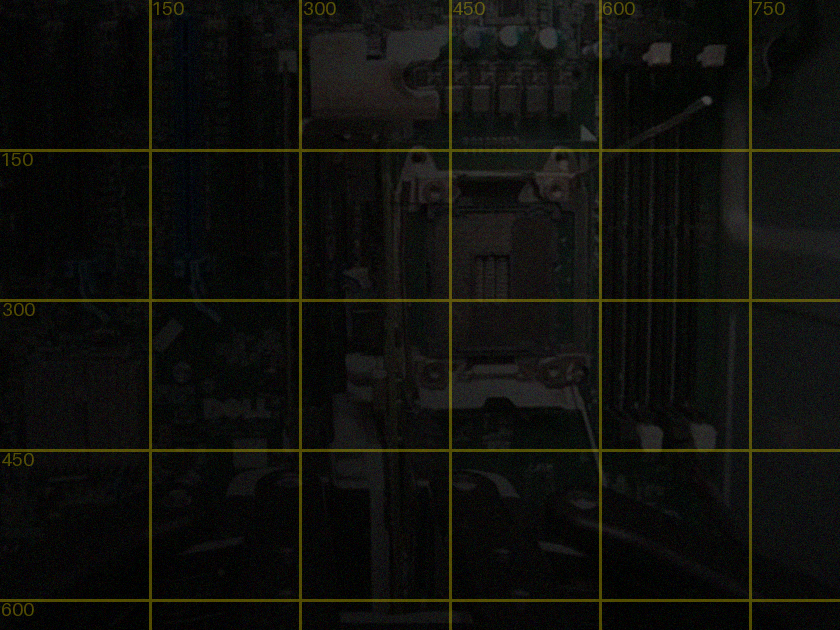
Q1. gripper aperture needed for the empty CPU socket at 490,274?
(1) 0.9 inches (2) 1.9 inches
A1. 2

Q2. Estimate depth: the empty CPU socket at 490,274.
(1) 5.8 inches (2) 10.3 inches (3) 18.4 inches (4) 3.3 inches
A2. 2

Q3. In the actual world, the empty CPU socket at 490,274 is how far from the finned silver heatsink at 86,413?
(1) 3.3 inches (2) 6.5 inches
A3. 2

